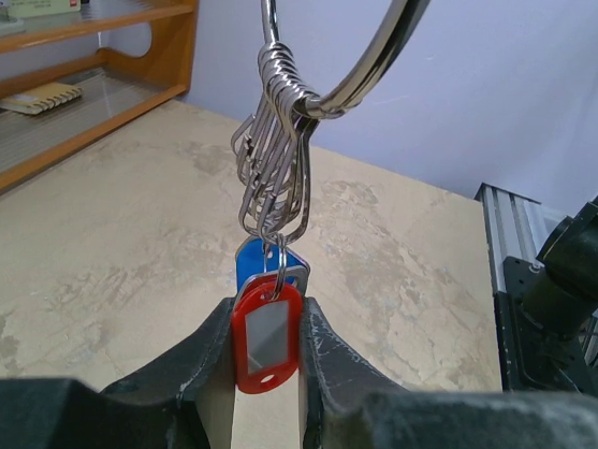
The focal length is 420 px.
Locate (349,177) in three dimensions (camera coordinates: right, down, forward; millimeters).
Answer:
(77, -71, 647)

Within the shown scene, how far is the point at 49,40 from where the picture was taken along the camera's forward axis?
440 mm

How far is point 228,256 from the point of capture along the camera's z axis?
455 mm

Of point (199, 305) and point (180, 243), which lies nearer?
point (199, 305)

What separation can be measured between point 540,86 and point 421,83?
168mm

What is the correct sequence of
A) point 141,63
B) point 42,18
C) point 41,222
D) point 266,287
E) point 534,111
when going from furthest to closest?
point 141,63 > point 534,111 > point 42,18 > point 41,222 > point 266,287

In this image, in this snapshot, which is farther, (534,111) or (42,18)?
(534,111)

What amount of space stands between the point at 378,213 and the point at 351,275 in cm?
14.4

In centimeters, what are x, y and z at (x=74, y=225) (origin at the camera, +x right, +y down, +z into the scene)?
(-24.0, 0.1, 44.1)

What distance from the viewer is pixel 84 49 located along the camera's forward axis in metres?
0.75

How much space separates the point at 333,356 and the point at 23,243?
419mm

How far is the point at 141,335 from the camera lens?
1.162ft

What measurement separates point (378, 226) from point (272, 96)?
46.5cm

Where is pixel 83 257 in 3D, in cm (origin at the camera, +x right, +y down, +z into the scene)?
(-21.4, 3.3, 40.8)

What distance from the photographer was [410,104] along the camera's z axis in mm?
675

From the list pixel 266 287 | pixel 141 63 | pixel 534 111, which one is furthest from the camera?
pixel 141 63

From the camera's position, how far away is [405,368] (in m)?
0.39

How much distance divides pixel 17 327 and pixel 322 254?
1.008 feet

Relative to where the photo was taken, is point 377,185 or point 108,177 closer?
point 108,177

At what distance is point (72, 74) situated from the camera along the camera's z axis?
0.72m

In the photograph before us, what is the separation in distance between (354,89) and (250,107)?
703 millimetres

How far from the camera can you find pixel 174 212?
0.49 m

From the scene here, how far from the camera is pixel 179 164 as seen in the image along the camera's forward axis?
57.4 centimetres
